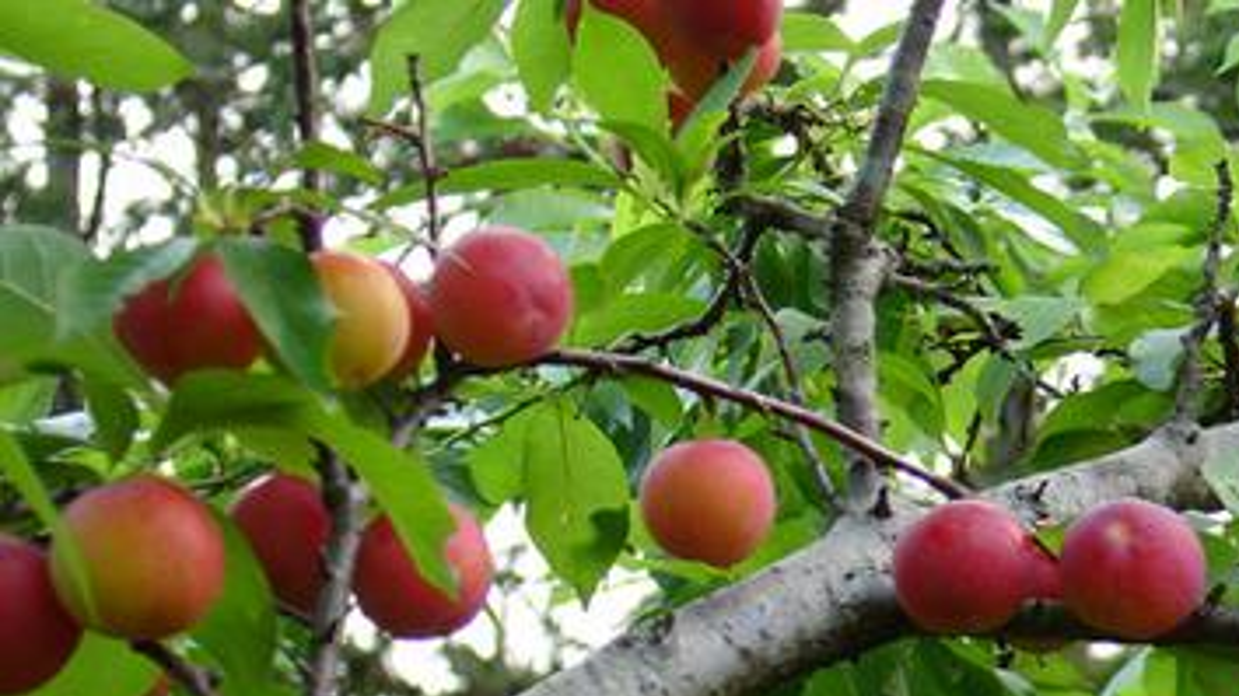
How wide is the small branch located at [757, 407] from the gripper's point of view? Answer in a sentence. The small branch located at [757, 407] has a width of 0.4 centimetres.
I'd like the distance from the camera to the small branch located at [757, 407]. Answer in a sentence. Relative to the camera, the small branch located at [757, 407] sits at a depth of 85.9 centimetres.
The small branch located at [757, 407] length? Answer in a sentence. The object referred to as the small branch located at [757, 407] is roughly 9.0 centimetres long.
